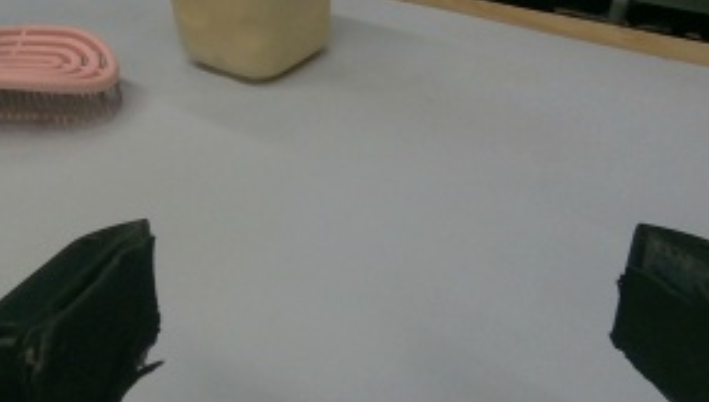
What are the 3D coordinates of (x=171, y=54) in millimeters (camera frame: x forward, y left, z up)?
(387, 129, 103)

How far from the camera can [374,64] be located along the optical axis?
14.71 inches

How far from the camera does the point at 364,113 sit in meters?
0.323

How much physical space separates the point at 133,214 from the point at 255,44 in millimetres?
135

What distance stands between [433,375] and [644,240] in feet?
0.366

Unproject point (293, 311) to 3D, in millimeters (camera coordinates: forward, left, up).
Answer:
(206, 23, -42)

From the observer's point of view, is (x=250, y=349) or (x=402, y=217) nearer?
(x=250, y=349)

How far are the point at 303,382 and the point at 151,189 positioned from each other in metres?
0.134

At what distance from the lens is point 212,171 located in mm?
277

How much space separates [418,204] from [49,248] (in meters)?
0.164

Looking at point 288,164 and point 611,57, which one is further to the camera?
point 611,57

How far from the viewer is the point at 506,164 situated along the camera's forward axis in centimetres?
28.3

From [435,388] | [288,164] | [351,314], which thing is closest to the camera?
[435,388]

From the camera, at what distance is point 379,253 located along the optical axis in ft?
0.761

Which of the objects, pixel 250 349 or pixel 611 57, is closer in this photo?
pixel 250 349

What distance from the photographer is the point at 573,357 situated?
0.191 m

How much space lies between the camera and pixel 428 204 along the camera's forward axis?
257 mm

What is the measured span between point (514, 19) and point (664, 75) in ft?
0.549

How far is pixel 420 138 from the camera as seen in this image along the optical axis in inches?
11.88

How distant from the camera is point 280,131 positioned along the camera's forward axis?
308 mm

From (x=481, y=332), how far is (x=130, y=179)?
0.183m

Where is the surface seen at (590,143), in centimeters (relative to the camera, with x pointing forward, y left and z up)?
(29.7, -12.4, 3.0)

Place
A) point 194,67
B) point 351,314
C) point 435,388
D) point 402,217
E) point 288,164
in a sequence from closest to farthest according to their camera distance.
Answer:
point 435,388
point 351,314
point 402,217
point 288,164
point 194,67
